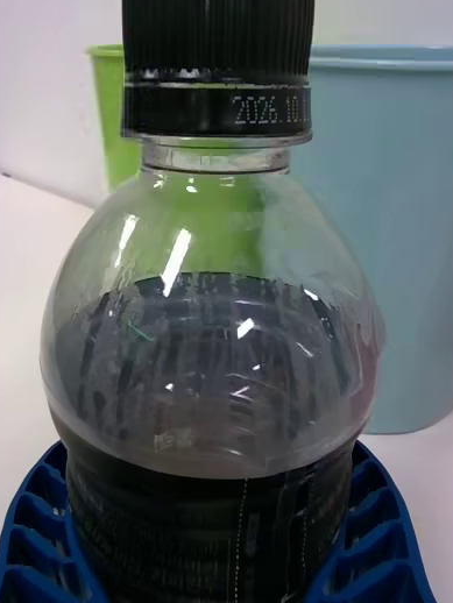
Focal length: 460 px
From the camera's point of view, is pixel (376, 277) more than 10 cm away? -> yes
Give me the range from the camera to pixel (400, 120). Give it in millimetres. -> 200 mm
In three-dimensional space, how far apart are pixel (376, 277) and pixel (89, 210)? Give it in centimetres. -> 51.4 cm
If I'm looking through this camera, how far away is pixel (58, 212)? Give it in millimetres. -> 652 mm
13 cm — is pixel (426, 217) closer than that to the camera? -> no
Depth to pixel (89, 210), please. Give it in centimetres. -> 65.8 cm
